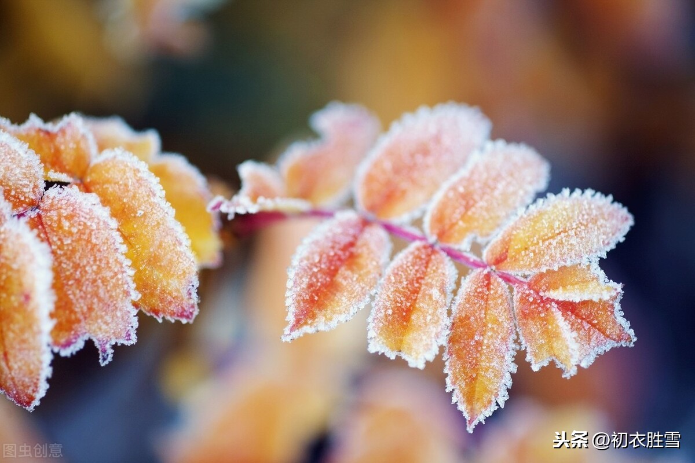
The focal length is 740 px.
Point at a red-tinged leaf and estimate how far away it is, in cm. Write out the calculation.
Position in the image: (86, 272)
Edge pixels: (66, 187), (107, 362)
Size in the image = √((107 − 66)² + (362 − 187)²) = 180 px
Actual size ≈ 2.2 cm
Depth = focal length × actual size ÷ size in the image = 740 × 2.2 ÷ 180 = 9.0 cm
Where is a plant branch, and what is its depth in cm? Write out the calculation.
Position in the image: (390, 228)
Edge pixels: (240, 215), (526, 282)
Size in the image = √((526 − 240)² + (282 − 215)²) = 294 px
Actual size ≈ 4.5 cm
Depth = focal length × actual size ÷ size in the image = 740 × 4.5 ÷ 294 = 11.3 cm
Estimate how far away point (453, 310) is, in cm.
10.1
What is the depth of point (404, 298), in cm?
10.0
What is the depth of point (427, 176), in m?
0.117
